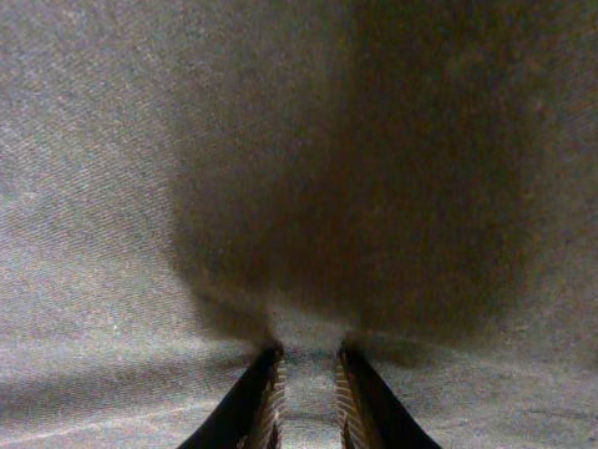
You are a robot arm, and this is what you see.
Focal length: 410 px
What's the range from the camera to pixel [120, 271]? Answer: 9.3 centimetres
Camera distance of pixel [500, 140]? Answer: 5.9 centimetres
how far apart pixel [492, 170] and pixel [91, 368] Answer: 12.2 centimetres
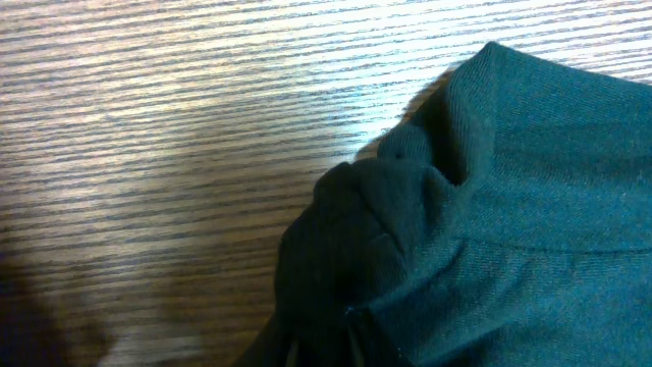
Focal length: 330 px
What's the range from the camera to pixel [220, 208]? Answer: 9.9 centimetres
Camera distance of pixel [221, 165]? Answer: 9.9 centimetres
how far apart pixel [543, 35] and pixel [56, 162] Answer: 15.3 centimetres
